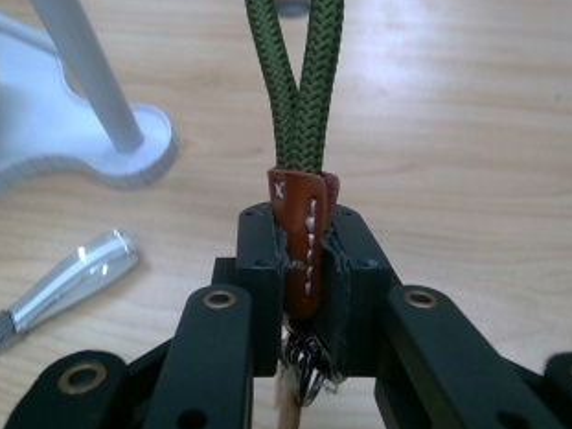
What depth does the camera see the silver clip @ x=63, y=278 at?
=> Approx. 202 mm.
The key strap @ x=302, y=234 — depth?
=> Approx. 88 mm.
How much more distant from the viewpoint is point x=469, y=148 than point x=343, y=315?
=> Approx. 181 mm.
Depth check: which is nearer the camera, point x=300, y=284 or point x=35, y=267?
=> Point x=300, y=284.
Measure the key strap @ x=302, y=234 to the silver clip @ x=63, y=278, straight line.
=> Approx. 168 mm.
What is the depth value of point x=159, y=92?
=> Approx. 291 mm.
